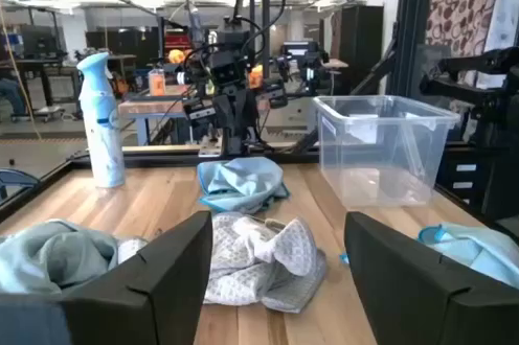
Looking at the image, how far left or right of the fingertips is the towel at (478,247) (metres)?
0.216 m to the right, approximately.
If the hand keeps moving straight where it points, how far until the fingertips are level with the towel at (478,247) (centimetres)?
Approx. 19.5 cm.
